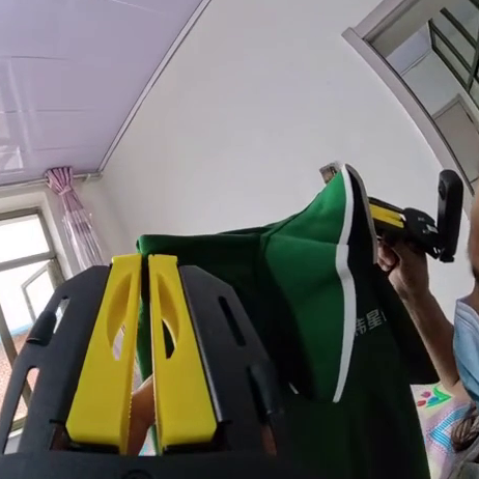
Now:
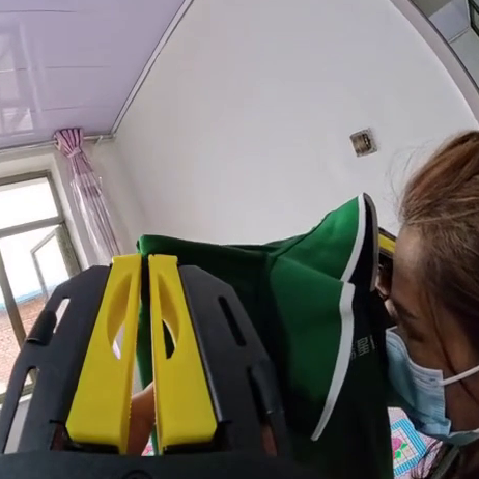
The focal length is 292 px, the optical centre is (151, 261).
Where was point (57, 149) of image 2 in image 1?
[48, 187]
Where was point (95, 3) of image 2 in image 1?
[87, 51]
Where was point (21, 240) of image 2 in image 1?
[13, 274]
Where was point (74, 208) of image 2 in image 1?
[65, 244]
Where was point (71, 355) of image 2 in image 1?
on the gripper
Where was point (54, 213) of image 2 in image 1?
[45, 248]
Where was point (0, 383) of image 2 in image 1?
out of view
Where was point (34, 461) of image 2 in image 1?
on the gripper
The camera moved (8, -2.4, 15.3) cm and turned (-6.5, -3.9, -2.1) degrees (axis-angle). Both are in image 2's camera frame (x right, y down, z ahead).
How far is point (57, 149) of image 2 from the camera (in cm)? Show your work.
Match in image 1: (48, 187)
Lens distortion: too large to triangulate
Depth by eye ≈ 267.4 cm
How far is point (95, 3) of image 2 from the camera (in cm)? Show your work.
Match in image 1: (87, 51)
Lens distortion: too large to triangulate
Depth by eye ≈ 148.6 cm
